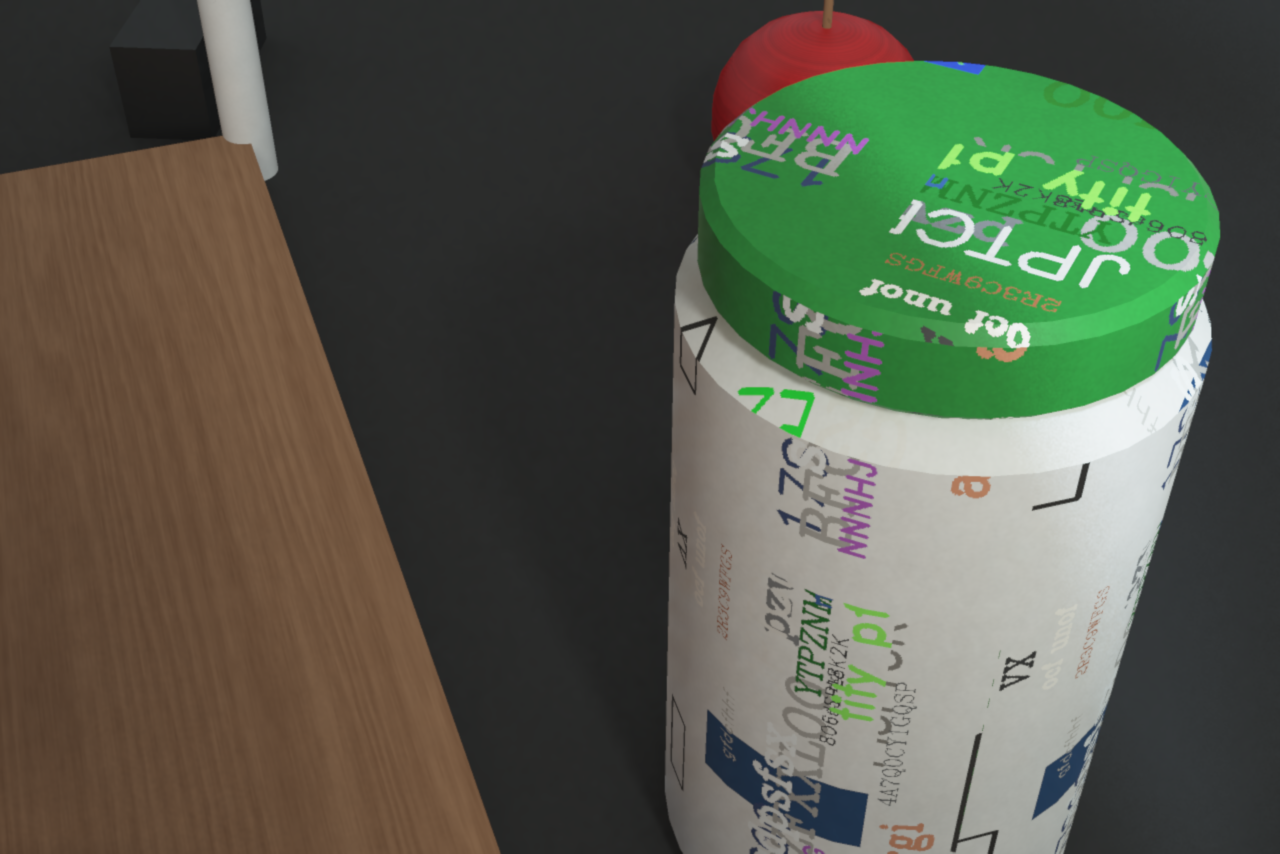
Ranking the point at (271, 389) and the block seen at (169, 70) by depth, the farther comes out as the block seen at (169, 70).
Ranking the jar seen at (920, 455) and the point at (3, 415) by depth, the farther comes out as the point at (3, 415).
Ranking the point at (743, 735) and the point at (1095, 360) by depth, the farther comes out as the point at (743, 735).
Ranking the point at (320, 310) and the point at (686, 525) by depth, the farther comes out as the point at (320, 310).
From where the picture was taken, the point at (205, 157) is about 46.2 centimetres away.
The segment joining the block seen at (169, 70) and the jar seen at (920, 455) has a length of 34.5 centimetres.
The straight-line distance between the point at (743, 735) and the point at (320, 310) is 21.8 centimetres.
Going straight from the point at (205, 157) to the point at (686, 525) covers 27.1 centimetres.
